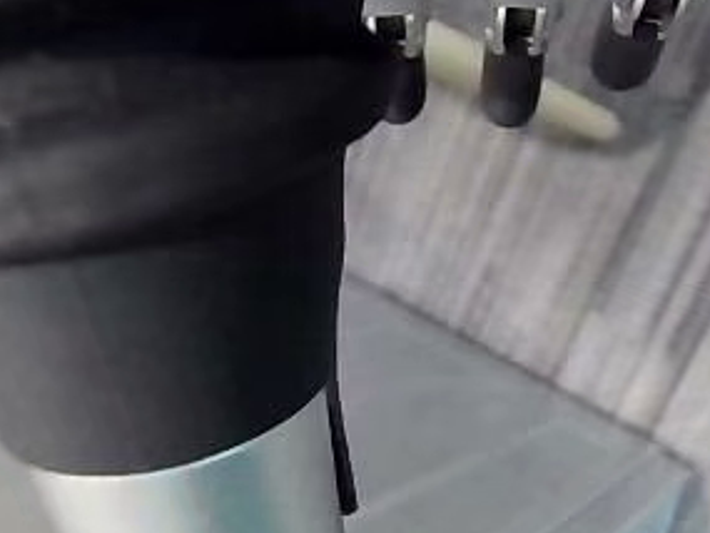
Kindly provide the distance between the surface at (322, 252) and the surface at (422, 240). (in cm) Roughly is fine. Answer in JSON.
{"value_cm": 63}
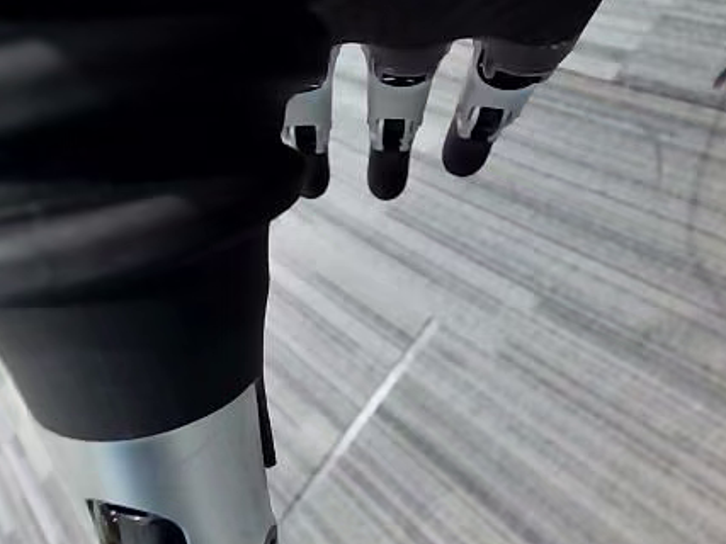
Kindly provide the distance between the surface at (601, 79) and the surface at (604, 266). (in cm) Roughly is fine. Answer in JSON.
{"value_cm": 22}
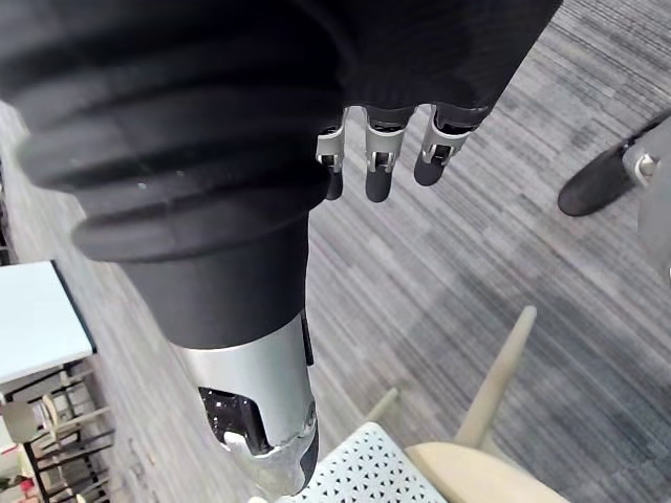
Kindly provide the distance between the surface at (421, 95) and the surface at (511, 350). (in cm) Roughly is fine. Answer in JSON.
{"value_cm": 47}
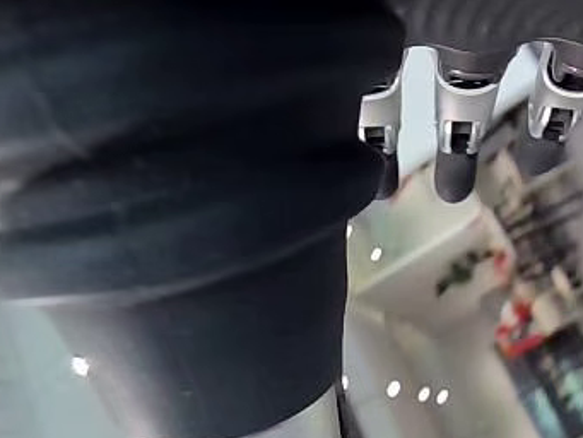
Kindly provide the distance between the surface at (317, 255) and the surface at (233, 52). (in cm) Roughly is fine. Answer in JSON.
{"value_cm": 2}
